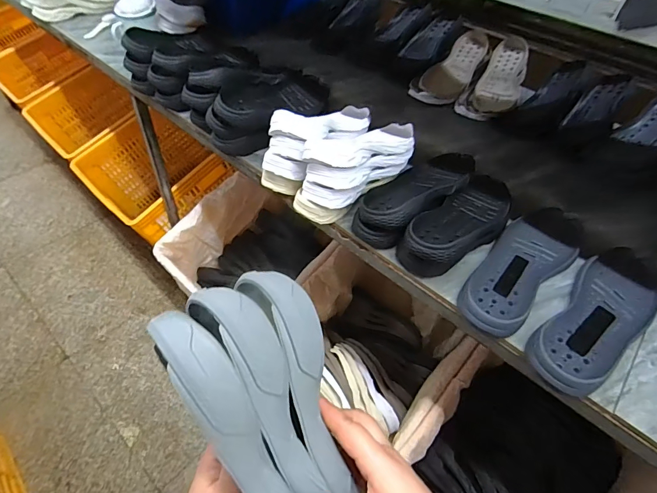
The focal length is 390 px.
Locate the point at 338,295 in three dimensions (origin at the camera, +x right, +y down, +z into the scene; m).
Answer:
(0.029, 0.144, 1.153)

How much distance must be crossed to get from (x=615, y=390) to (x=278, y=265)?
3.468ft

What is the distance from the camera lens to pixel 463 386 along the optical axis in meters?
0.941

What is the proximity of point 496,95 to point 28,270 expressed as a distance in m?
1.958

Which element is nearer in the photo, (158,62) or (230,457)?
(230,457)

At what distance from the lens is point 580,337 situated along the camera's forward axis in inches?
21.39

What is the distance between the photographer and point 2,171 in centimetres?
213.5

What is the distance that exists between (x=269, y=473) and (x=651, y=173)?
92.5 centimetres

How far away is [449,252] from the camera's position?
0.551 m

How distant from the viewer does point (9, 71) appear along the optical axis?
2006mm

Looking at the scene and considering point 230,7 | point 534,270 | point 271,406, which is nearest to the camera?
point 271,406

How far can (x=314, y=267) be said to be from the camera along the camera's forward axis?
1.136 m

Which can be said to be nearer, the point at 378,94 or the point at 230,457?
the point at 230,457

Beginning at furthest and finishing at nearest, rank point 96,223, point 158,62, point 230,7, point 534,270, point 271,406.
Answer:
point 96,223 > point 230,7 > point 158,62 > point 534,270 > point 271,406

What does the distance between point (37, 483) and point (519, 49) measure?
75.03 inches

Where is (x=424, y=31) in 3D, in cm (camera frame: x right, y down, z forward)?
(27.8, -62.0, 111.9)

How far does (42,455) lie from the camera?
1249 millimetres

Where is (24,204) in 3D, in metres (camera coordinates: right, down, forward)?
(-1.538, -0.211, 1.967)

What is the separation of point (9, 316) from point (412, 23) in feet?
6.034

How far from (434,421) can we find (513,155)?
63.9 centimetres

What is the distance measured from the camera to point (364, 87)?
1.091m

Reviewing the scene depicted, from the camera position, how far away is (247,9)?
1205 mm

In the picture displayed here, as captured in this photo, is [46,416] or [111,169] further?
[111,169]
